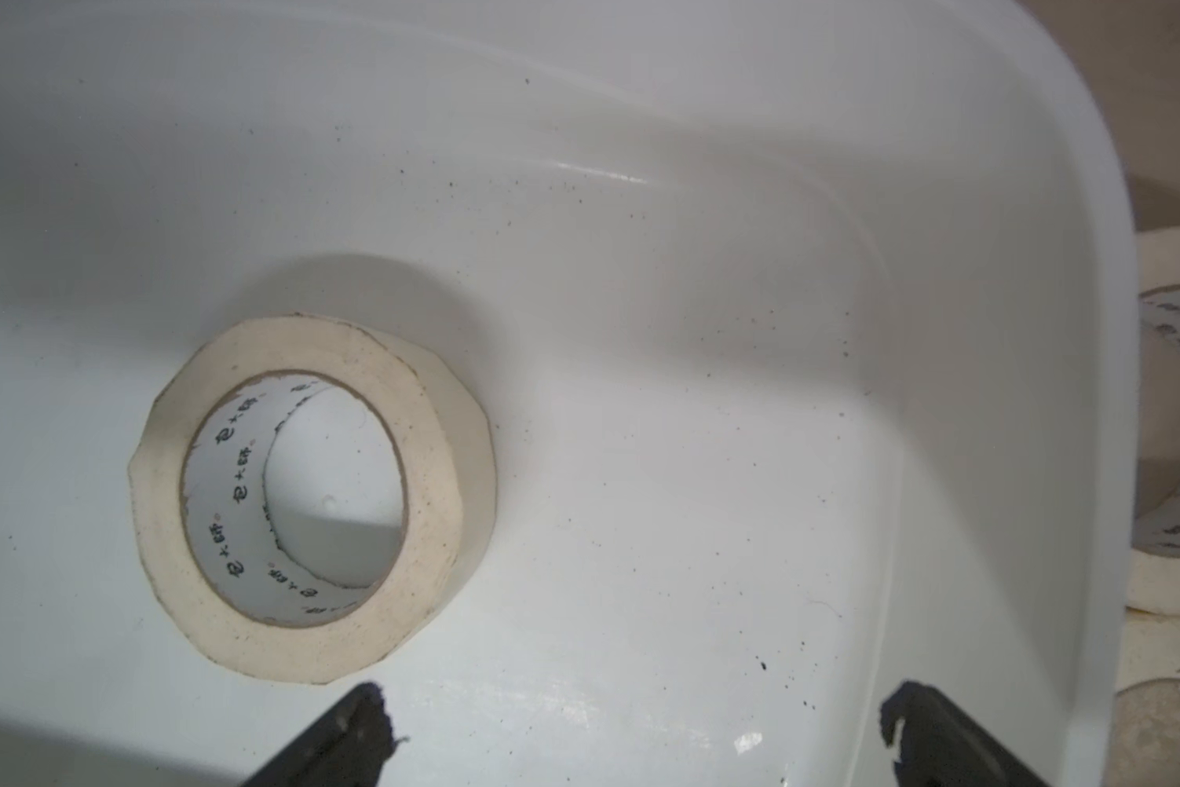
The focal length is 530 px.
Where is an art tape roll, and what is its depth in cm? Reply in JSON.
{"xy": [272, 622], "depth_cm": 18.0}
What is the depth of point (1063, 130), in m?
0.115
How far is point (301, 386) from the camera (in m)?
0.207
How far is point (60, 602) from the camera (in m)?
0.221
